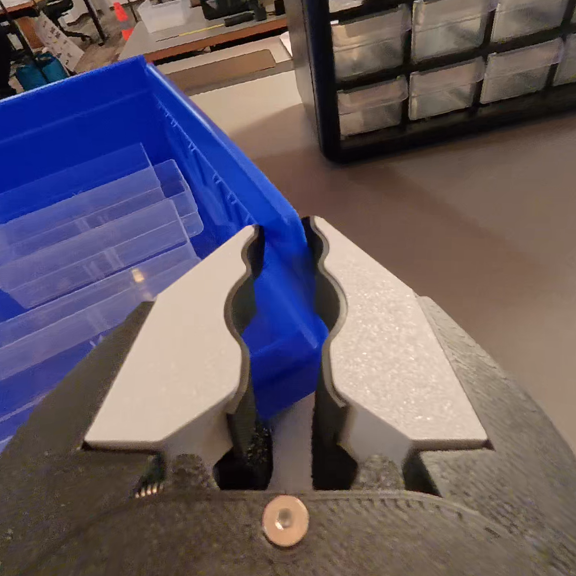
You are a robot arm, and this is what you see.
Operator: Depth to the point at (53,73), please.
Options: 353.2 cm | 526.9 cm | 236.8 cm
Robot: 353.2 cm
Operator: Distance from the point at (67,275) to the point at (156,332)?
Options: 11.9 cm | 20.8 cm
Robot: 20.8 cm
Operator: Depth estimate for the point at (31,65), please.
Options: 337.4 cm | 172.4 cm | 45.0 cm | 88.1 cm
Robot: 337.4 cm
Operator: Give the depth of the point at (246,410) relative to the camera.
Options: 3.8 cm | 7.6 cm
Robot: 7.6 cm
Operator: In this picture, how far from the camera is the point at (67,275)?
Options: 50.7 cm | 25.4 cm | 12.8 cm
Robot: 25.4 cm
